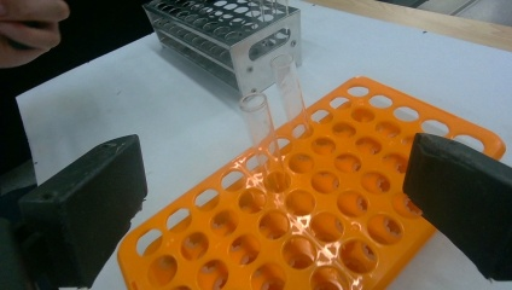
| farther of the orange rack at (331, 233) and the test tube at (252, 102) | The orange rack. |
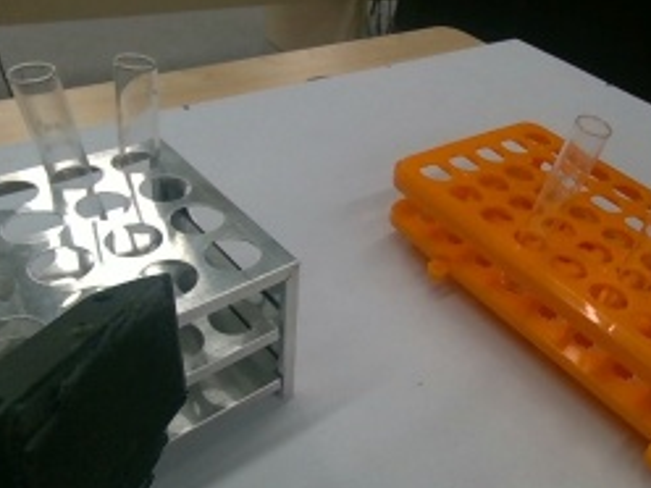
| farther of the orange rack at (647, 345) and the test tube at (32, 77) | The orange rack. |
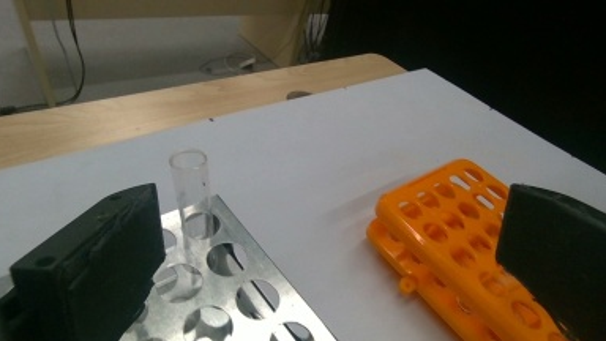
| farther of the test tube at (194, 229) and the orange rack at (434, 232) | The orange rack. |
